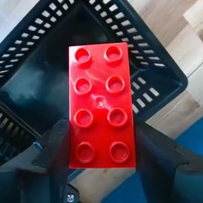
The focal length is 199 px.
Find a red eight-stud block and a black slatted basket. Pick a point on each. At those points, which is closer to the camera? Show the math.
Red eight-stud block: pixel (99, 99), depth ≈ 9.7 cm
Black slatted basket: pixel (8, 105), depth ≈ 19.9 cm
Depths: 9.7 < 19.9
Closer to the camera: red eight-stud block
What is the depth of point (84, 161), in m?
0.09
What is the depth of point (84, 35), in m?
0.18
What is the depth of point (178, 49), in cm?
19.1
